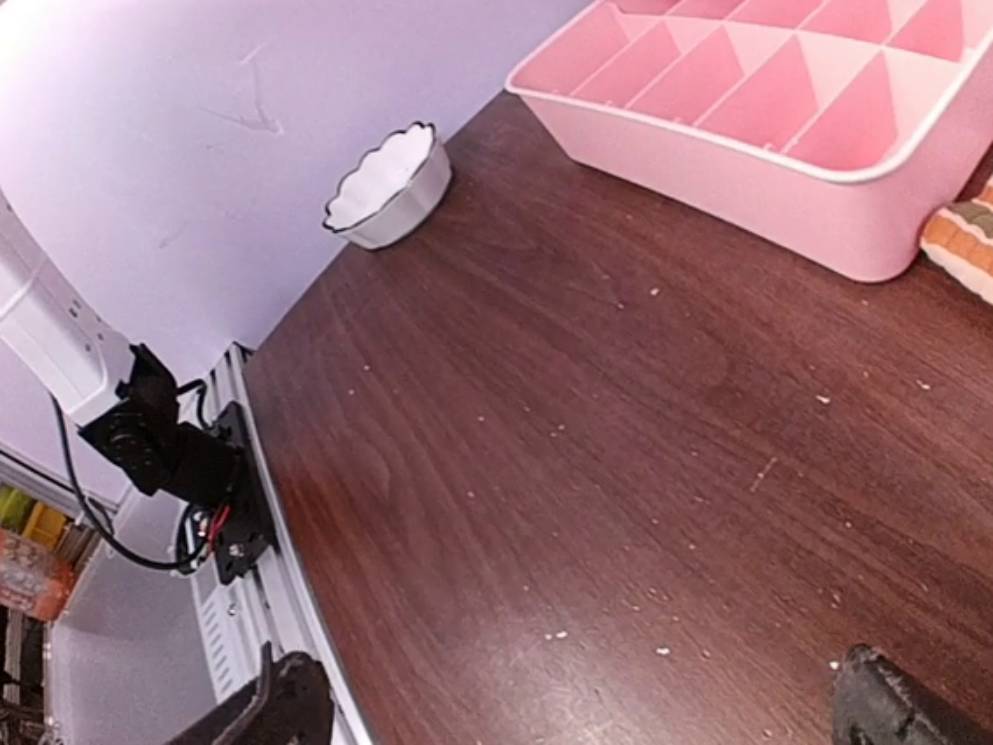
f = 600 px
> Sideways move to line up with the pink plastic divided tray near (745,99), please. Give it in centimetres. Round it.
10 right
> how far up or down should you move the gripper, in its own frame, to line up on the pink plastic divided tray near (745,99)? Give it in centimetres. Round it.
11 up
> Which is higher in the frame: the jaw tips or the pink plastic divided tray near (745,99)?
the pink plastic divided tray near (745,99)
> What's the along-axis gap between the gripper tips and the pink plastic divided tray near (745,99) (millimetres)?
274
